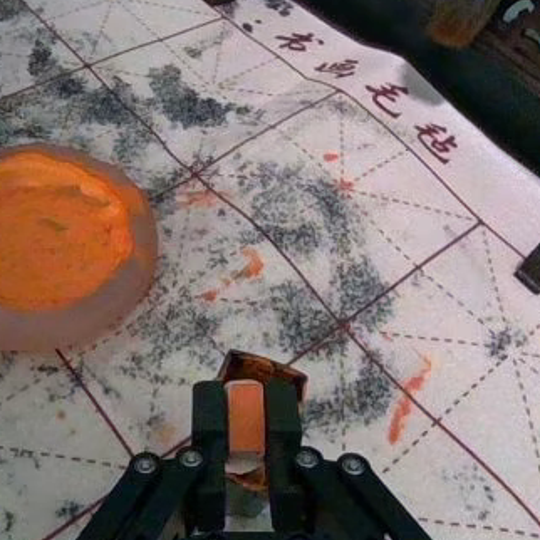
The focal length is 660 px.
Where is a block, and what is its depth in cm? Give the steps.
Pixel: (245, 421)
Edges: (244, 381), (247, 453)
Span in pixels = sqrt((247 - 244)**2 + (453 - 381)**2) = 72 px
Physical span ~ 1.6 cm
Depth = focal length * physical span / span in pixels = 660 * 1.6 / 72 = 14.7 cm
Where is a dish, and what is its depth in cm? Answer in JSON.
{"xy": [36, 245], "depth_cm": 26.6}
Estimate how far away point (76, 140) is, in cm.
32.7
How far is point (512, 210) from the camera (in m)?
0.321
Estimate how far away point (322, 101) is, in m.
0.352
